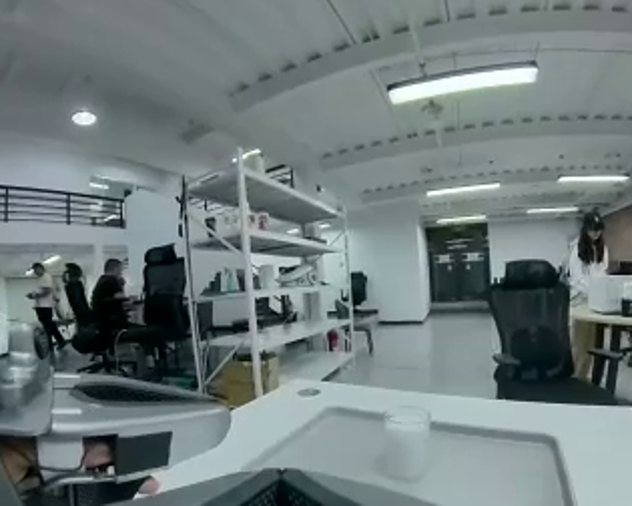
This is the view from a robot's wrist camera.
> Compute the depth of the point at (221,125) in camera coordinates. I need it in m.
3.08 m
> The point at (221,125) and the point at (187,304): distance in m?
1.95 m
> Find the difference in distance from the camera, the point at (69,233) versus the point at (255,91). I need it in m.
3.36 m
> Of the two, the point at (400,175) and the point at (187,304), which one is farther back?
The point at (400,175)
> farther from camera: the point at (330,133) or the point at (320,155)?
The point at (320,155)
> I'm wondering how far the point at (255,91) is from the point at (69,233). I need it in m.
6.19 m
